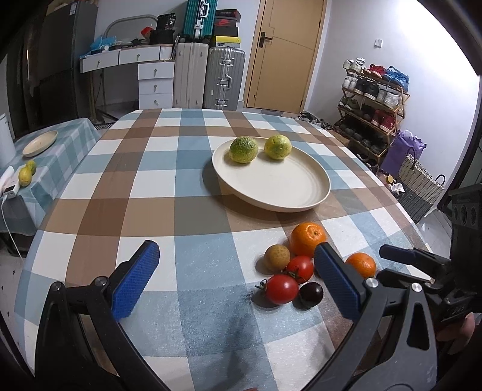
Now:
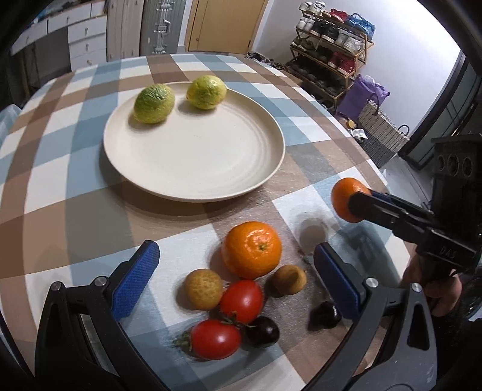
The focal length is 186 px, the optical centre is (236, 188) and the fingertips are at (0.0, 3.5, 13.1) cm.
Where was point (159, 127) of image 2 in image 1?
[246, 166]
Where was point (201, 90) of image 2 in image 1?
[275, 145]
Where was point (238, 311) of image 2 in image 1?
[299, 269]
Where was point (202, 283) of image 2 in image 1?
[279, 248]
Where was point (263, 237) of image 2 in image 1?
[316, 228]
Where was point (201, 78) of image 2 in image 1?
[275, 136]
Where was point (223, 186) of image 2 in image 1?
[290, 206]
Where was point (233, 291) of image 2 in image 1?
[296, 259]
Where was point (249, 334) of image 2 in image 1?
[302, 291]
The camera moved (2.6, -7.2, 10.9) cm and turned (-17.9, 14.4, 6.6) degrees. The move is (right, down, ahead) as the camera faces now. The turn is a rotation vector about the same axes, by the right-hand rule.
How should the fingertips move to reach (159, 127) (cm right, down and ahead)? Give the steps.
In image 1: (246, 166)
Lens distortion: too large to triangulate
Depth by eye ≈ 24.7 cm
Right of the camera ≈ -11.4 cm
Down from the camera ≈ -9.1 cm
From the fingertips = (right, down, depth) − fingertips = (-11.4, -9.1, 24.7) − (0.0, 3.5, 13.1) = (-11.4, -12.6, 11.6) cm
Between the fingers? no
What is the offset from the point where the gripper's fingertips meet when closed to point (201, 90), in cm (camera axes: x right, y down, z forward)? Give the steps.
In image 1: (275, 145)
Lens distortion: too large to triangulate
Depth by eye ≈ 25.5 cm
Right of the camera ≈ -5.5 cm
Down from the camera ≈ -15.1 cm
From the fingertips = (right, down, depth) − fingertips = (-5.5, -15.1, 25.5) − (0.0, 3.5, 13.1) = (-5.5, -18.6, 12.4) cm
Between the fingers? no
